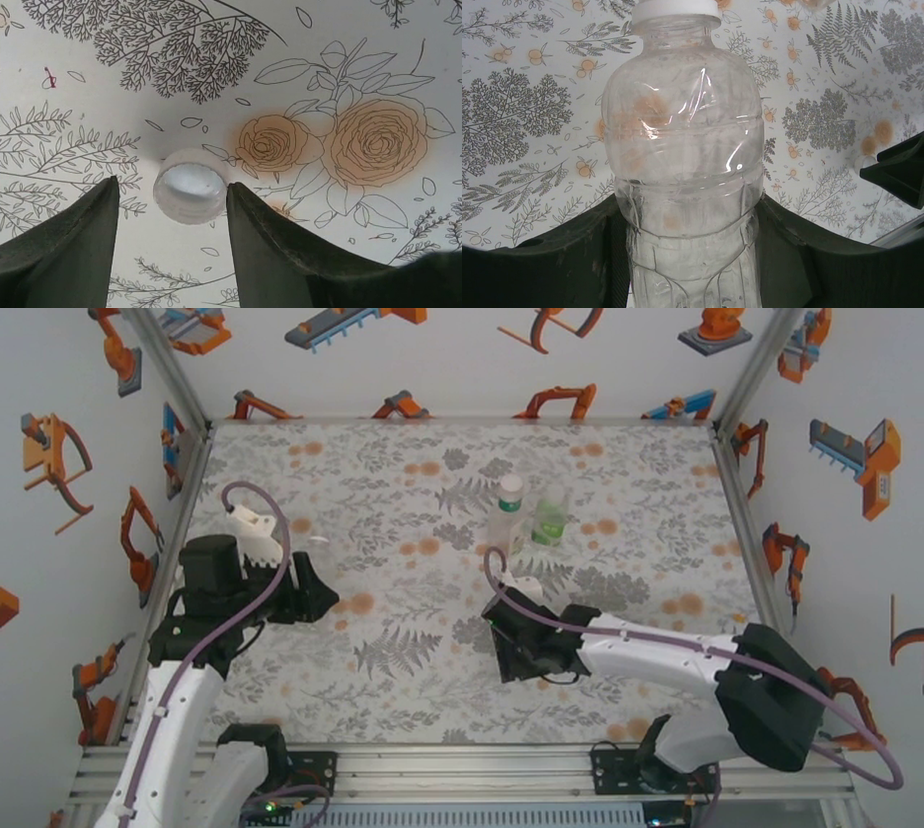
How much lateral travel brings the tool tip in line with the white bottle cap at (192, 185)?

right: 8 millimetres

